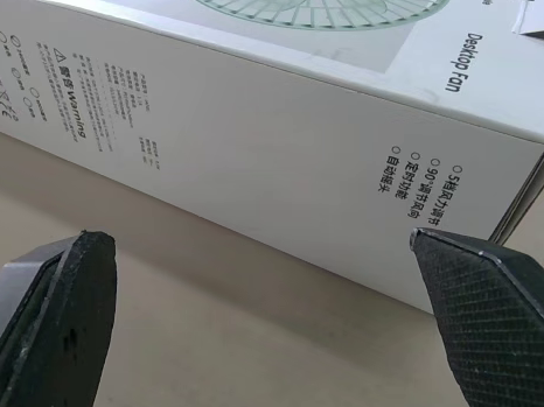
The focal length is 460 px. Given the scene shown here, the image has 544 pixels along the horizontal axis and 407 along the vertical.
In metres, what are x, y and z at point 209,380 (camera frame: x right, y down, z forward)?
(-0.020, 0.058, 0.146)

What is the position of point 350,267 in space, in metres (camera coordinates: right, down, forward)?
(0.029, 0.024, 0.175)

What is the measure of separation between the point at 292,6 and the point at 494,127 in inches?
3.25

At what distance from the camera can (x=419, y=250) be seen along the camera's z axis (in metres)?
0.111

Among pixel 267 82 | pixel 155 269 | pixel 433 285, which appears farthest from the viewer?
pixel 155 269

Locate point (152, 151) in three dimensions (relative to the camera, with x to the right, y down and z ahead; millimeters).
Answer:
(-49, -22, 187)

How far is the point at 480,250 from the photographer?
0.081 m

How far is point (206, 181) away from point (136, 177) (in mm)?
40

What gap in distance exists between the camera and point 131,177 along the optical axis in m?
0.205

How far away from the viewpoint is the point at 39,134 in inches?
8.56

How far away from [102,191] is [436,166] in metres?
0.144

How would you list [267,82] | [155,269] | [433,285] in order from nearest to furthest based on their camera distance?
1. [433,285]
2. [267,82]
3. [155,269]

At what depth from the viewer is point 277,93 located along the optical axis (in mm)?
144

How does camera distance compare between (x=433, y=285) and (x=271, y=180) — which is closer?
(x=433, y=285)

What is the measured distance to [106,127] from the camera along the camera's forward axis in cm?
19.0

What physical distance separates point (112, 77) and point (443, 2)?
0.413ft

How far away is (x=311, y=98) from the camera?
0.139 metres

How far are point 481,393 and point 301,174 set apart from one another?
0.305 feet

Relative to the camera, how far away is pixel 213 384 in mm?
146

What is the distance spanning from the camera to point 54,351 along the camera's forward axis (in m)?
0.061

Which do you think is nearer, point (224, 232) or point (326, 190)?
point (326, 190)
